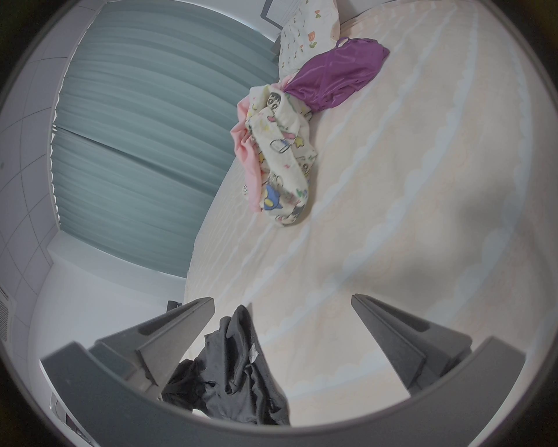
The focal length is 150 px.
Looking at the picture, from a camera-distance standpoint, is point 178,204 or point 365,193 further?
point 178,204

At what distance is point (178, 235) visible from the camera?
1815 millimetres

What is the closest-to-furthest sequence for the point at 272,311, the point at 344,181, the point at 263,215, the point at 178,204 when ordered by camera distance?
the point at 344,181 → the point at 272,311 → the point at 263,215 → the point at 178,204

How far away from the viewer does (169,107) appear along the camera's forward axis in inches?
37.96

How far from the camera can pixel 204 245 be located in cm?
85.7

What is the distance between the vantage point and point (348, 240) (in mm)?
136

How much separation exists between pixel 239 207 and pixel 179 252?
2084mm

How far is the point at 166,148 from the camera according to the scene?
3.863 ft

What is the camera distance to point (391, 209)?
4.33 inches

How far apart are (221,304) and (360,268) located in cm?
35.0

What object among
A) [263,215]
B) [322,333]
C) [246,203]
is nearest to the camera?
[322,333]

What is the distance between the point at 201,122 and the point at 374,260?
163.3 cm

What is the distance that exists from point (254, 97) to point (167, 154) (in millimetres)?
1537

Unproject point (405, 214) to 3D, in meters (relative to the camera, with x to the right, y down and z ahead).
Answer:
(0.101, -0.007, 0.098)

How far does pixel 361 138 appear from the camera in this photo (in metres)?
0.159

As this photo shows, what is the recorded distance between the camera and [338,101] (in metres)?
0.218

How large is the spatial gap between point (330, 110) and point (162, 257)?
8.690 ft

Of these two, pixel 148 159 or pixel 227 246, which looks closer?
pixel 227 246

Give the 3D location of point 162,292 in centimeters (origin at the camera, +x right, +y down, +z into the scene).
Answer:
(-186.6, 108.5, 191.0)

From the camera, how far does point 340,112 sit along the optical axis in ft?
0.693

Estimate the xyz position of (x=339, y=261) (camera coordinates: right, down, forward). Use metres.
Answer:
(0.059, 0.036, 0.137)

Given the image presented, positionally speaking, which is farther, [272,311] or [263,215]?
[263,215]

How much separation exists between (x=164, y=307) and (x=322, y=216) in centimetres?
276.0
